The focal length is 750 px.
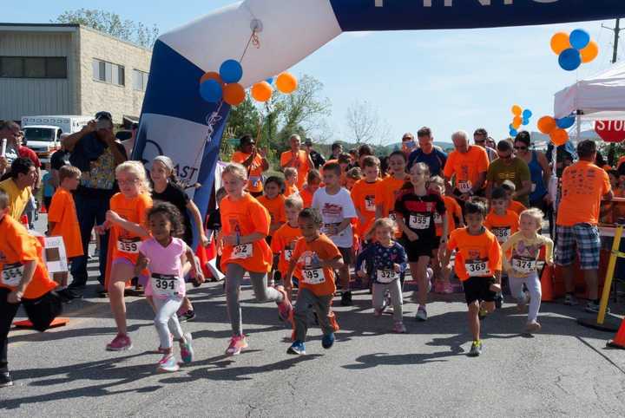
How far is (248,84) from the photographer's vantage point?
30.3ft

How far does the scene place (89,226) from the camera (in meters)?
9.05

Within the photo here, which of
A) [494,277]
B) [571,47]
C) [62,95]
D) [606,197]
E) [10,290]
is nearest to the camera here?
[10,290]

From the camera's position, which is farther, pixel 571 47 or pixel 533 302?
pixel 571 47

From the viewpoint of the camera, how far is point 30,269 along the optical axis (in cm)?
526

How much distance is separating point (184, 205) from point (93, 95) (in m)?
36.9

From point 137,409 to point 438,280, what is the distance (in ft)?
18.3

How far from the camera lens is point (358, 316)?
791 centimetres

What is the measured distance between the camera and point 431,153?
10.7 metres

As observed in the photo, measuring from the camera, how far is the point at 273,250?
7941 mm

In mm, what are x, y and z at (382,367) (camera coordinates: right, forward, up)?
(544, 5852, -1234)

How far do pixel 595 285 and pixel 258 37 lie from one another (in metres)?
4.79

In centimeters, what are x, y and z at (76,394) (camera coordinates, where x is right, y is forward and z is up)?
(-158, 504, -124)

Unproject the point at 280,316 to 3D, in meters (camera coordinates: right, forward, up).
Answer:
(-0.30, 7.00, -1.00)

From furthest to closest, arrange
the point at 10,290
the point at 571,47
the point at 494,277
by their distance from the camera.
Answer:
the point at 571,47 → the point at 494,277 → the point at 10,290

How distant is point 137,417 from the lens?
180 inches

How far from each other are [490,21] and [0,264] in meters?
5.91

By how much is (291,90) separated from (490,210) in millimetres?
3451

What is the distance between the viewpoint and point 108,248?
327 inches

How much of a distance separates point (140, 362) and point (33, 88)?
38565 millimetres

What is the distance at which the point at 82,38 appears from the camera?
132ft

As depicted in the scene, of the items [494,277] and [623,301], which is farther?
[623,301]

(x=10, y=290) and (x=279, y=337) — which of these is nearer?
(x=10, y=290)
